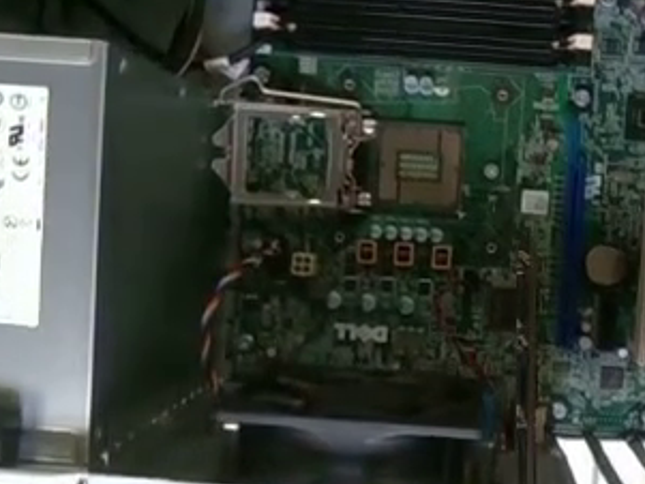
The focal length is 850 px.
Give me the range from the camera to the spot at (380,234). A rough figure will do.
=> 41 cm
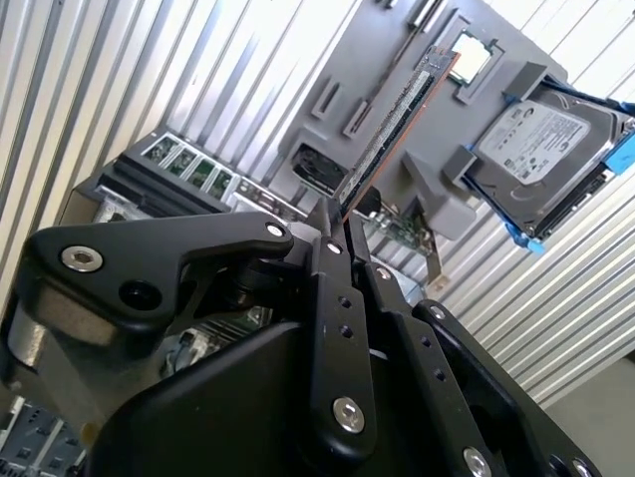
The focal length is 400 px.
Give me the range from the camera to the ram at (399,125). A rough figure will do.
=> 14 cm
